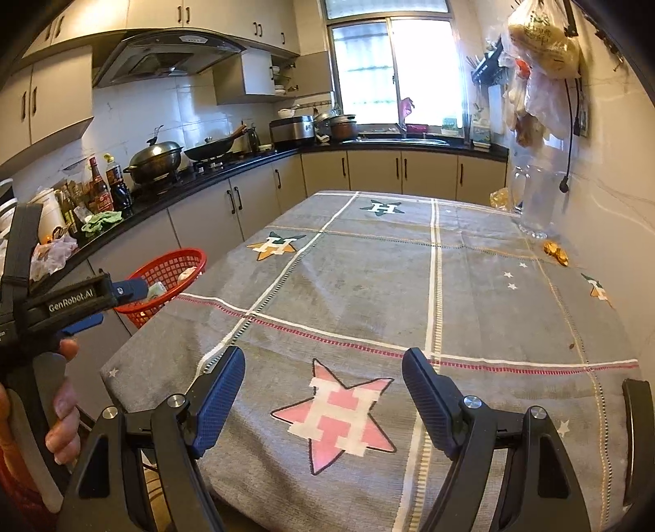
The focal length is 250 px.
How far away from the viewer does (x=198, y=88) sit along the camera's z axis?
1.229 m

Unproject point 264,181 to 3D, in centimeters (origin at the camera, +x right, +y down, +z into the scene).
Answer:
(-34.7, -60.4, 138.6)

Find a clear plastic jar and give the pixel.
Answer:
(534,200)

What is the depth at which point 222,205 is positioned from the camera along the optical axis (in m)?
1.121

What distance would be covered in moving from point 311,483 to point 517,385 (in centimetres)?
19.9

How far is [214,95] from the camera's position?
137.8 centimetres

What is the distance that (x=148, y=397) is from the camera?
0.193 meters

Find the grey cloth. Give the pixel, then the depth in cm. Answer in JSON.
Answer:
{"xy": [368, 287], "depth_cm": 31.9}

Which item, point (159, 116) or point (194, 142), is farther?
point (194, 142)

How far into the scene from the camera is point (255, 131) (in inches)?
71.19

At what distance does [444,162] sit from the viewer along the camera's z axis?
4.290 feet

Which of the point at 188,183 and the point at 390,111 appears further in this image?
the point at 390,111

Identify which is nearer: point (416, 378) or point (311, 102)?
point (416, 378)

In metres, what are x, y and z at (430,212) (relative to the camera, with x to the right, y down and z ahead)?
(0.246, -0.161, 0.522)

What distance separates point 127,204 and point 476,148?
211.2 cm

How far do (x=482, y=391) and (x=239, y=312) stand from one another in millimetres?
280

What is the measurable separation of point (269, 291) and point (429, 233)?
0.305 m

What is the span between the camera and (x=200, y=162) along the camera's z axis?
1303 mm

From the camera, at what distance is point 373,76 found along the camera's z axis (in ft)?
5.323
